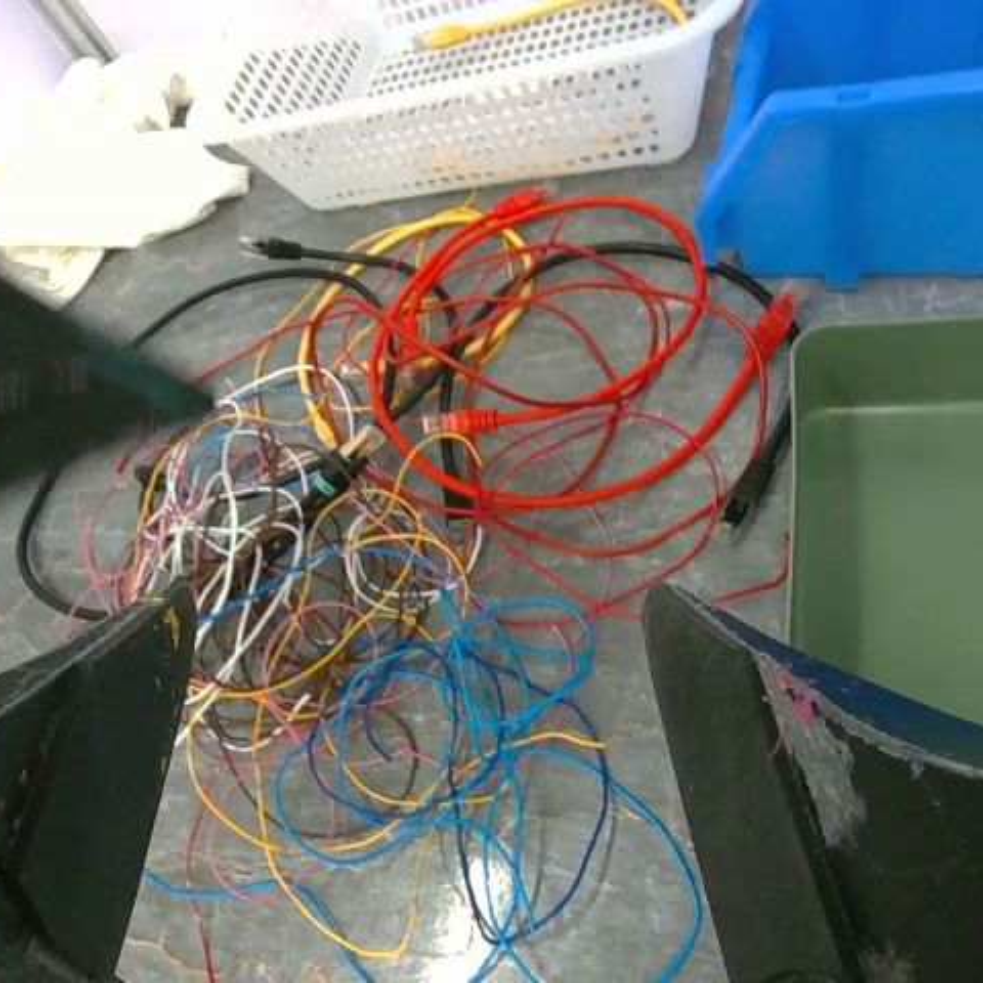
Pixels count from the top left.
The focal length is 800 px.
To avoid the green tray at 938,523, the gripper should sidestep left.
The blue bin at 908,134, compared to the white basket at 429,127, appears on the right side in the image.
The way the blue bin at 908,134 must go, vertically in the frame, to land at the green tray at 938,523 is down.
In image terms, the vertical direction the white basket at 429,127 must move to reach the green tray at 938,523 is down.
